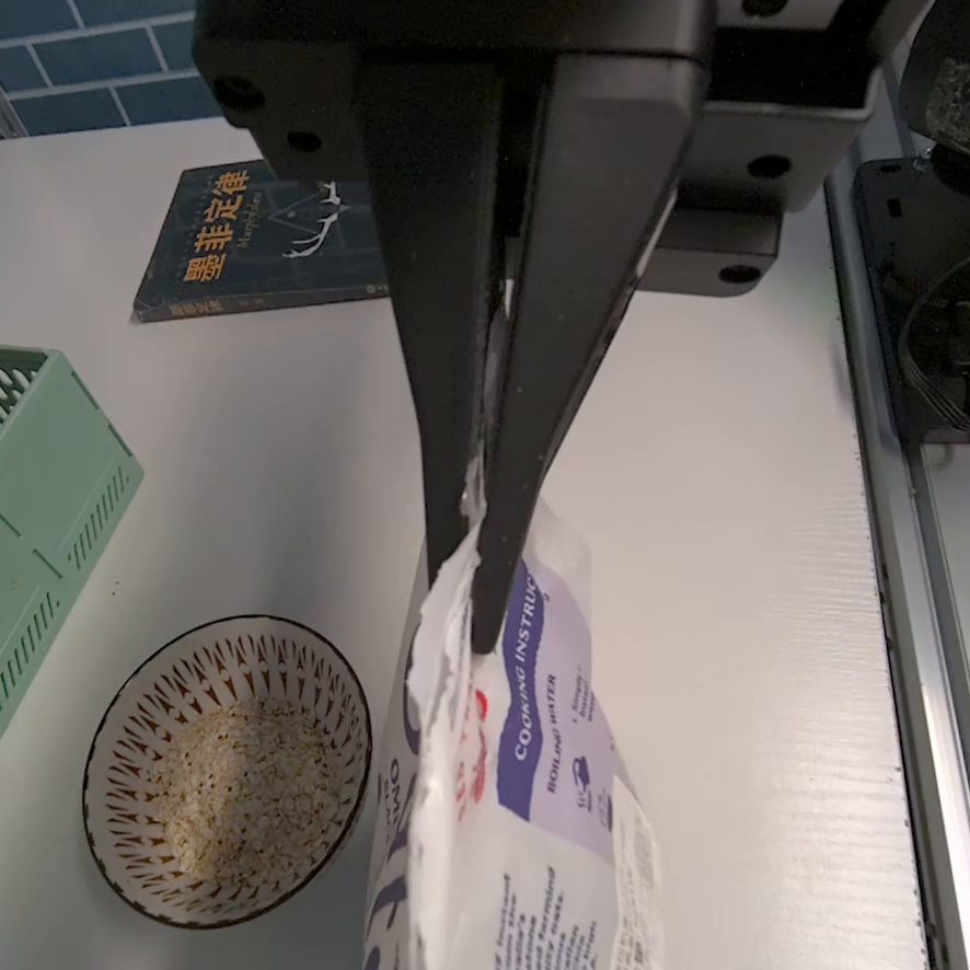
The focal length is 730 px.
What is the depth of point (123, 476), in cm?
40.7
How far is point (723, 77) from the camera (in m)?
0.103
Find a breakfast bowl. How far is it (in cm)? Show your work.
Position in the image: (122, 755)
Edge pixels: (131, 675), (323, 867)
Size in the image = sqrt((323 - 131)^2 + (867 - 675)^2) = 272 px
Actual size ≈ 10.5 cm
Distance = focal length * actual size / size in the image = 730 * 10.5 / 272 = 28.2 cm
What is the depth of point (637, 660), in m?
0.324
